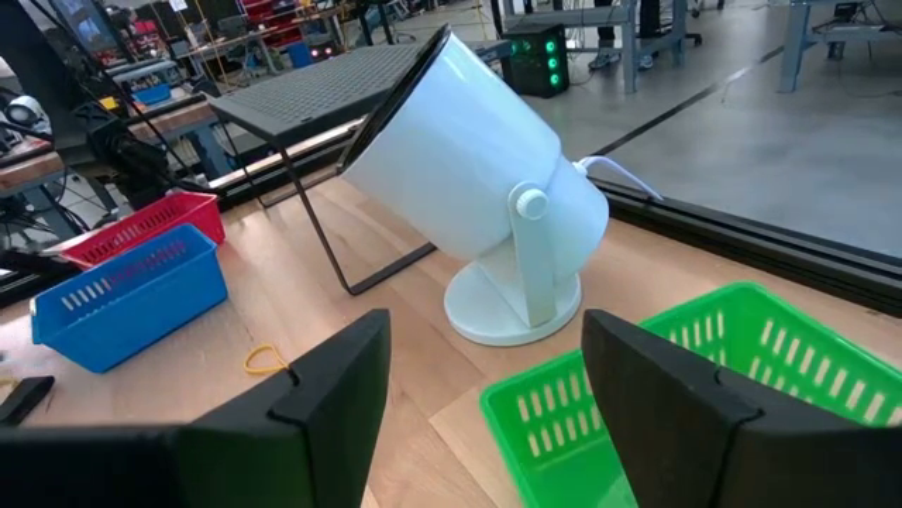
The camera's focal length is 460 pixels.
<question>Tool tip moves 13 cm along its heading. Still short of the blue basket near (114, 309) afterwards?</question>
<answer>Yes.</answer>
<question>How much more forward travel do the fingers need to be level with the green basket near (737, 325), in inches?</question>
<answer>4.4 in.</answer>
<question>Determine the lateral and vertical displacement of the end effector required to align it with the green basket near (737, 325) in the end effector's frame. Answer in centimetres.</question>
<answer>Right: 13.8 cm; down: 6.2 cm.</answer>
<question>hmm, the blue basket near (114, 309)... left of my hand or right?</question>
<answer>Left.</answer>
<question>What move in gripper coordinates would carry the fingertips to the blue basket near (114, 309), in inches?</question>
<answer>Left: 11.6 in; down: 4.9 in; forward: 9.7 in.</answer>
